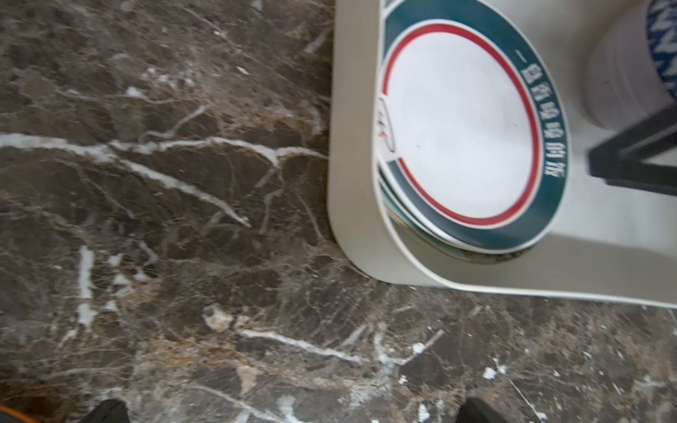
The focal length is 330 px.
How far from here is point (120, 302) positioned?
0.536ft

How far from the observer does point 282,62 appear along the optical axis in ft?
0.773

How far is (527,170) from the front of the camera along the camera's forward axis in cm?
27.8

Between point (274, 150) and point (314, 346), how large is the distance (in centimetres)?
12.1

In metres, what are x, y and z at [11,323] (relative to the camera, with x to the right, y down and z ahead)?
(-0.162, 0.052, 0.141)

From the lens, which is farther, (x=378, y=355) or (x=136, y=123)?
(x=378, y=355)

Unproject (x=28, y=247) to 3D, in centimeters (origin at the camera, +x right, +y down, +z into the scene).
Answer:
(-16.0, 1.7, 15.0)

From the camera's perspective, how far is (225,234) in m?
0.195

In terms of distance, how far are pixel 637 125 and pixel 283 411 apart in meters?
0.244

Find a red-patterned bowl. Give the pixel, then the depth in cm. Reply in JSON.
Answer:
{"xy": [668, 45], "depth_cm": 28.6}

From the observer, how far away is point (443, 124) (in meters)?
0.256

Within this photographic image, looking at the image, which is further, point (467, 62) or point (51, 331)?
point (467, 62)

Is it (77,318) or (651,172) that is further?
(651,172)

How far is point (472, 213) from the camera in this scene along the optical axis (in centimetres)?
24.4

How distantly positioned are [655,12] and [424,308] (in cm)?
27.2

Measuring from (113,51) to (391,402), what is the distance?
269 millimetres

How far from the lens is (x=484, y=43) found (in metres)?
0.283

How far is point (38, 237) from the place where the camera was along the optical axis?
0.501 ft
